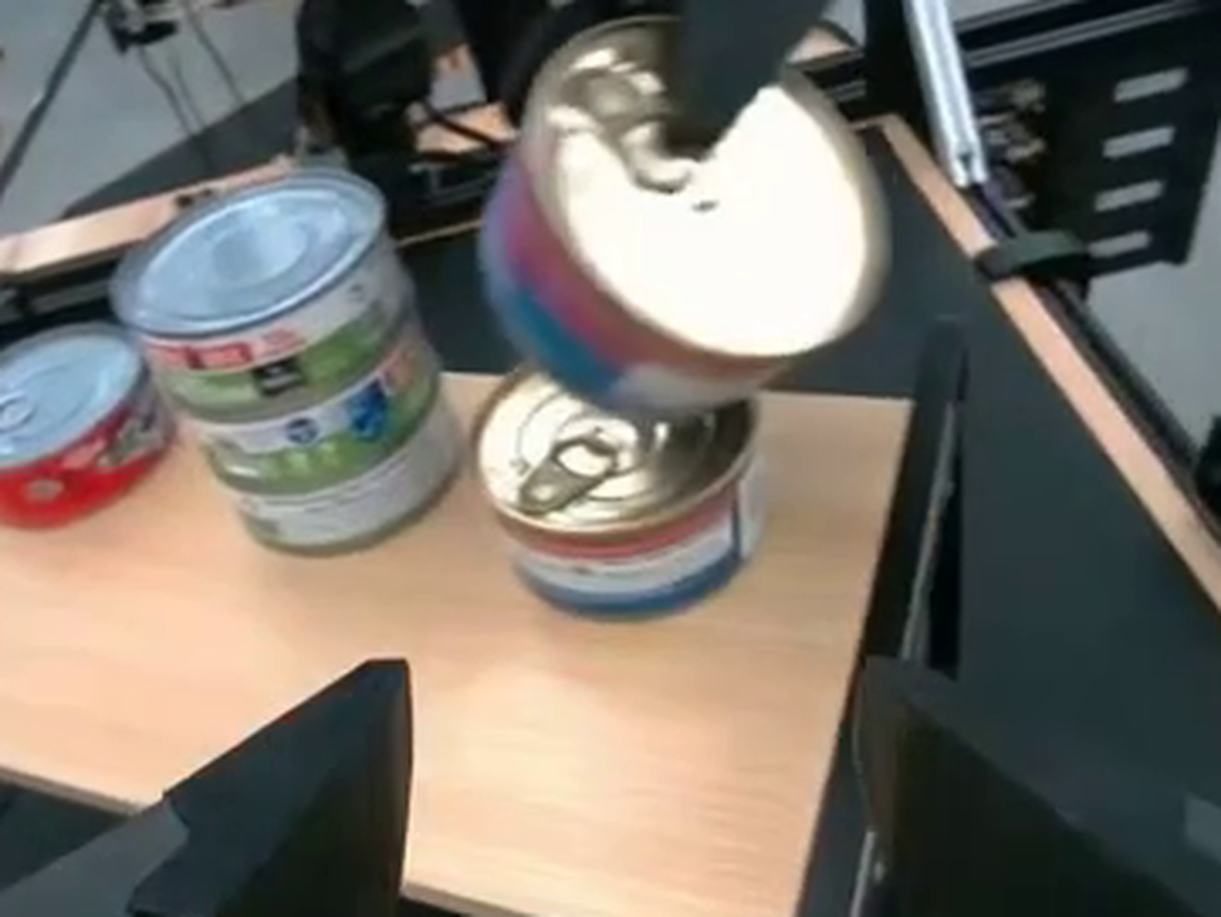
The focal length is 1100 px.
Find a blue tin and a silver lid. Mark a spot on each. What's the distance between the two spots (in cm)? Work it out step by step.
Blue tin: at (617, 505), depth ≈ 30.1 cm
Silver lid: at (739, 231), depth ≈ 24.7 cm
Offset in the image plane ≈ 6.5 cm
Depth offset = 30.1 - 24.7 = 5.4 cm
Total distance = sqrt(offset in the image plane^2 + depth offset^2) = sqrt(6.5^2 + 5.4^2) = 8.5 cm
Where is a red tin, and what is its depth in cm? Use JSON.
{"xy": [45, 421], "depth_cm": 41.4}
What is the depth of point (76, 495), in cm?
40.9
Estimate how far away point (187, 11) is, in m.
1.126
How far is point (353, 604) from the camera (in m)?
0.353
